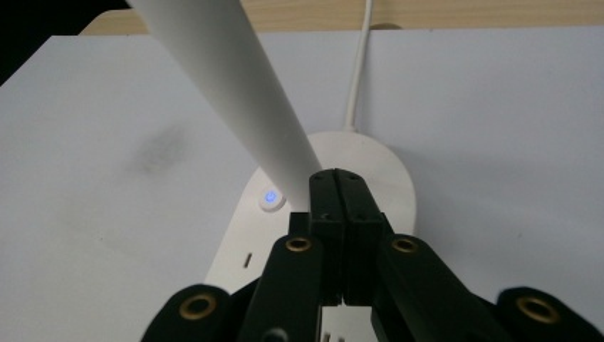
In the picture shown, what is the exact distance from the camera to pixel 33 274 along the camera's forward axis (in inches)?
9.73

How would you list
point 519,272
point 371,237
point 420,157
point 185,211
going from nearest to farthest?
1. point 371,237
2. point 519,272
3. point 420,157
4. point 185,211

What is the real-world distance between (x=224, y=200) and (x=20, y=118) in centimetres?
37.3

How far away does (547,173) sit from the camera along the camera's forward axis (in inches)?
6.45

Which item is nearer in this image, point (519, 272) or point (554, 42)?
point (519, 272)

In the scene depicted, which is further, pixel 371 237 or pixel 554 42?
pixel 554 42

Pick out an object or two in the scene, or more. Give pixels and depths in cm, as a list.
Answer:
- little button [271,197]: 17.3 cm
- stem [235,91]: 8.5 cm

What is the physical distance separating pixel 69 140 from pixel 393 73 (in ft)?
1.127

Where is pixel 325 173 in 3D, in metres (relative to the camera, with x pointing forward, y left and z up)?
(0.102, -0.008, -0.001)

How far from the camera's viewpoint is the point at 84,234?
25.2cm

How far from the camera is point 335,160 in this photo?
17.5 centimetres

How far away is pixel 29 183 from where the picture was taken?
319 mm

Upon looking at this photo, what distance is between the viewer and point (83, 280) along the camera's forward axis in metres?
0.228

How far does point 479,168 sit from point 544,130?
0.141 ft

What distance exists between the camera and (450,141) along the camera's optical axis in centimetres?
19.1

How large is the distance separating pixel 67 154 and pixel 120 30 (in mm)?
252

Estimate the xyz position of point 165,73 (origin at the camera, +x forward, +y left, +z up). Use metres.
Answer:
(0.342, 0.150, 0.108)

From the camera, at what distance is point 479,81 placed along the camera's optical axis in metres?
0.206
